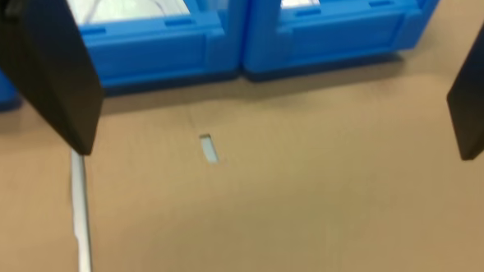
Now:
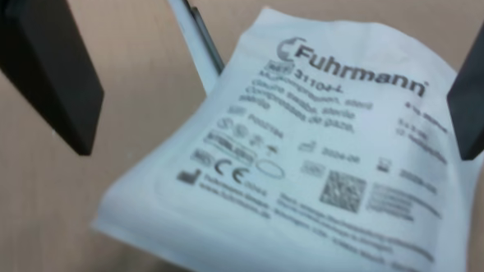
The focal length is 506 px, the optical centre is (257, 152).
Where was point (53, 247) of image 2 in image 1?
out of view
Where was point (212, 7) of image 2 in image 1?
out of view
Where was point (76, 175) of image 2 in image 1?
out of view
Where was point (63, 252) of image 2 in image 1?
out of view
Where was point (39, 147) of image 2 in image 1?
out of view
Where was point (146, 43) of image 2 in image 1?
out of view
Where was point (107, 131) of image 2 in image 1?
out of view
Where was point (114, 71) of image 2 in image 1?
out of view
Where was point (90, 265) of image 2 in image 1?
out of view
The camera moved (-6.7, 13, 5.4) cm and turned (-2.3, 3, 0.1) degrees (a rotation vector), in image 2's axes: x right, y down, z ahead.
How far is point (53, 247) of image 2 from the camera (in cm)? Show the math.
In image 1: out of view, so can't triangulate
Depth by eye ≈ 12.5 cm
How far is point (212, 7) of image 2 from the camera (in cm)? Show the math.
In image 1: out of view, so can't triangulate
Depth by eye ≈ 20.5 cm
